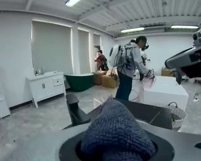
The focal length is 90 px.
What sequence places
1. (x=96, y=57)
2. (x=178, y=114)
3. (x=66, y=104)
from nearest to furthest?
(x=178, y=114) → (x=66, y=104) → (x=96, y=57)

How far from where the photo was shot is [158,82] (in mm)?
1639

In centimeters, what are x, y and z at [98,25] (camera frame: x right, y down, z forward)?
(-14.0, -260.2, 363.5)

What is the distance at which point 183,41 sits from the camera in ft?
8.97

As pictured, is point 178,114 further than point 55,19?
No

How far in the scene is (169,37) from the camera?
311.0 cm

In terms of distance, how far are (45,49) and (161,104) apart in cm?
337.7

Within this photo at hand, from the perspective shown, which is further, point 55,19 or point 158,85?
point 55,19

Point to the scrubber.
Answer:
(116, 133)

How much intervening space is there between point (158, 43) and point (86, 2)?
3.73m

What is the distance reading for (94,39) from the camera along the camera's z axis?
4.07 meters

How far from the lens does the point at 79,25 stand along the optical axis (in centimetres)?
318.7

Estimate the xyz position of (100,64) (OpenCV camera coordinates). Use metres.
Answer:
(-0.008, -0.826, 4.338)

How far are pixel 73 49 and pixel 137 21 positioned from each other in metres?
2.90

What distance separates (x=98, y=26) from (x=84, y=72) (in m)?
2.27

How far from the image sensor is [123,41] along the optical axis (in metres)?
4.34

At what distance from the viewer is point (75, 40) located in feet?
10.63

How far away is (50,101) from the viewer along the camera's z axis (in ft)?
7.67
